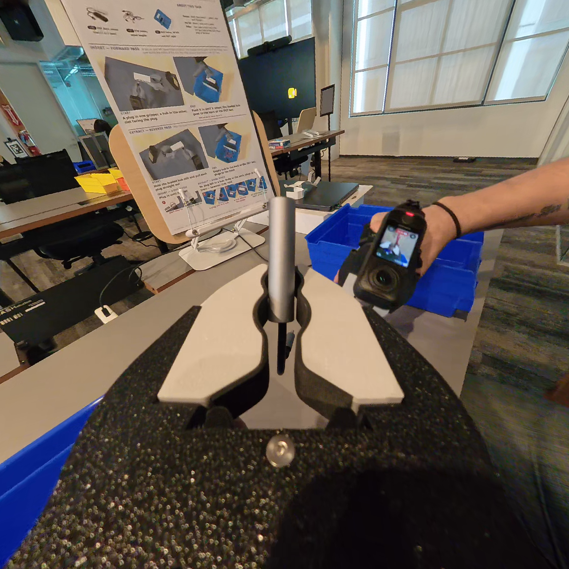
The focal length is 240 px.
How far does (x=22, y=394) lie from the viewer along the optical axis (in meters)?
0.377

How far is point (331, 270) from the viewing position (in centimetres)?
49.3

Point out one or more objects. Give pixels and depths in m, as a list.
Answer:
- grey hub (281, 261): 0.104 m
- bin (443, 277): 0.363 m
- grey table (129, 348): 0.430 m

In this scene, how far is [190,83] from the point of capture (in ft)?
1.590

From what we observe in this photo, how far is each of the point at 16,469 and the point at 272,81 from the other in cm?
542.1

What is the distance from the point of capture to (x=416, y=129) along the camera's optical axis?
4.374 metres

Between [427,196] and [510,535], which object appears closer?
[510,535]

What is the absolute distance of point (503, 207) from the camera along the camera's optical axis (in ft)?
0.974

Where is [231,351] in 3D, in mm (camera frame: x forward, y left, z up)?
(75, 17, -21)

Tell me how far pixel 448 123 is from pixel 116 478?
563.7 cm

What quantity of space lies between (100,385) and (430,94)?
18.701ft

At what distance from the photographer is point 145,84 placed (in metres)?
0.444

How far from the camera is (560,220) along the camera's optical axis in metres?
0.310

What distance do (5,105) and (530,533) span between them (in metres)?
6.996

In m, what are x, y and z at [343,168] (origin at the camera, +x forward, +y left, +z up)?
(4.634, -1.153, 2.252)

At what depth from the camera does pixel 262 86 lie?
4.311m

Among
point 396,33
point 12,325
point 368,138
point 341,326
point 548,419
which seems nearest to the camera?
point 341,326
